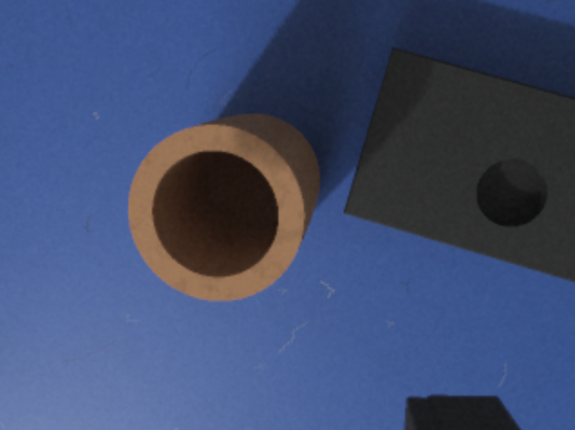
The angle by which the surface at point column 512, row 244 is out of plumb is 90 degrees.
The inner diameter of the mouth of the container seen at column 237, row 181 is 2.2 centimeters.
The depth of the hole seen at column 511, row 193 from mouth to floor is 0.6 centimeters.
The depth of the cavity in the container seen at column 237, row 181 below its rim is 3.5 centimeters.
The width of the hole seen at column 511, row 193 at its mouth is 1.4 centimeters.
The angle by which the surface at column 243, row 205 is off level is 0 degrees.
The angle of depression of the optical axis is 75 degrees.
